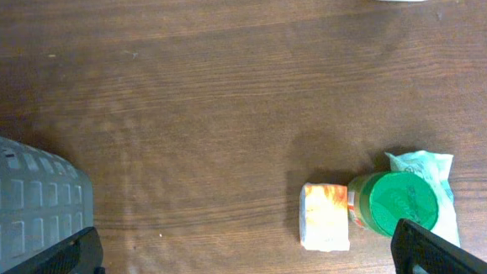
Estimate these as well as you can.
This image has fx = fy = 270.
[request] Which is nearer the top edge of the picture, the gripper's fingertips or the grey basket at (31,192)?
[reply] the grey basket at (31,192)
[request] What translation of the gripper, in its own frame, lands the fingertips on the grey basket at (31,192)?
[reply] 18.5 cm to the left / 7.1 cm down / 12.6 cm forward
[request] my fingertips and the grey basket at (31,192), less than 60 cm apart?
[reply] yes
